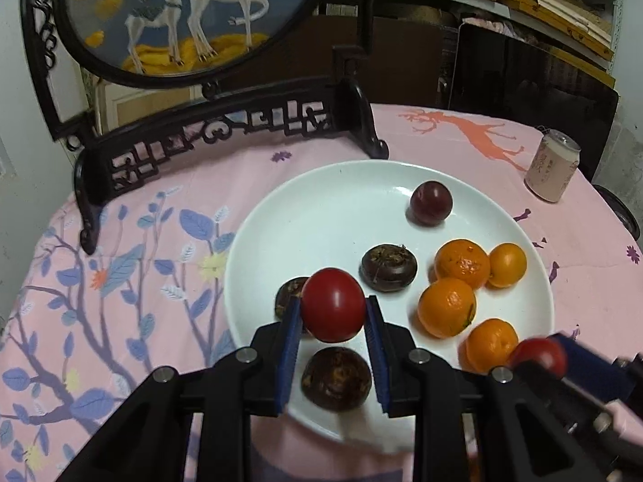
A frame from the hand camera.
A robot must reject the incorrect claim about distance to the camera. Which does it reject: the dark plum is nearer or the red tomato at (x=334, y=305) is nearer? the dark plum is nearer
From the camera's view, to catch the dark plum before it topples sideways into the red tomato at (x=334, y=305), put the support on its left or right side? left
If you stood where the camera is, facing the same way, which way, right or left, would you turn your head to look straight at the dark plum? right
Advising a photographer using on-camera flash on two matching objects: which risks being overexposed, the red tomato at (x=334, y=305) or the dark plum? the red tomato
